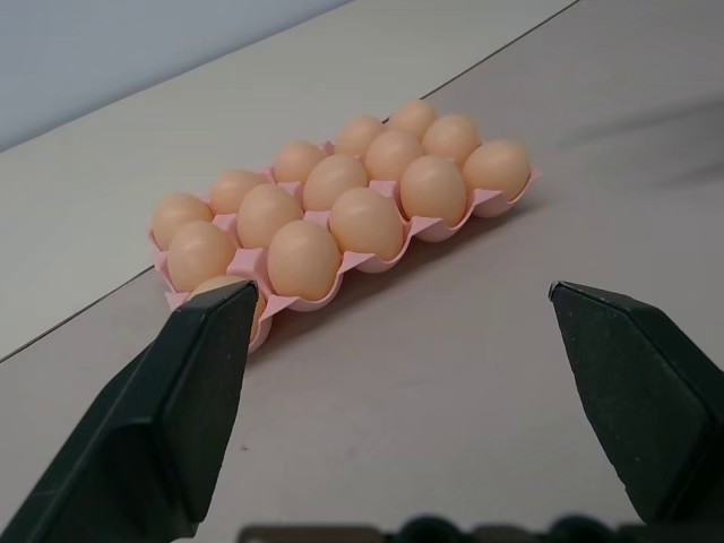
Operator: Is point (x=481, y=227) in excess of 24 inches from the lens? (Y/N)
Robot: N
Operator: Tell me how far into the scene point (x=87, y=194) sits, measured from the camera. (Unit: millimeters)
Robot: 396 millimeters
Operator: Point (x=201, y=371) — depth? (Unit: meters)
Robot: 0.07 meters
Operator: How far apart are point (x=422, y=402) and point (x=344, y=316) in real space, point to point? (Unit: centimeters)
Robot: 7 centimeters
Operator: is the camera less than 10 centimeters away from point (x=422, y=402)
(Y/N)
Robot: N
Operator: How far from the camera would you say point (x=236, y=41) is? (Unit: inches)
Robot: 26 inches
